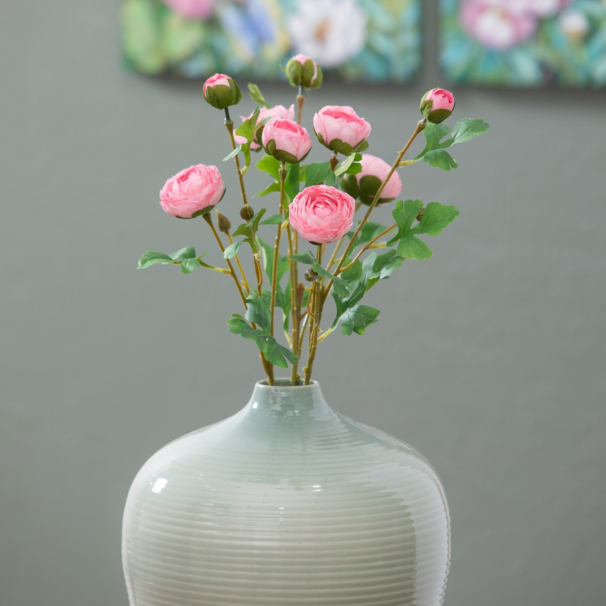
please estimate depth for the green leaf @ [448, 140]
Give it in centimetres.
81.1
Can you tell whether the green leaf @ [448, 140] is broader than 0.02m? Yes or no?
yes
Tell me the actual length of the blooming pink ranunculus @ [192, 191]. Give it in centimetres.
4.9
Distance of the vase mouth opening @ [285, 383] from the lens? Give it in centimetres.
87.3
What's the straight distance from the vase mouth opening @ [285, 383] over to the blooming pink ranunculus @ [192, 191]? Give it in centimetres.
18.2
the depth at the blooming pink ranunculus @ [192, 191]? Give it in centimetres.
79.4
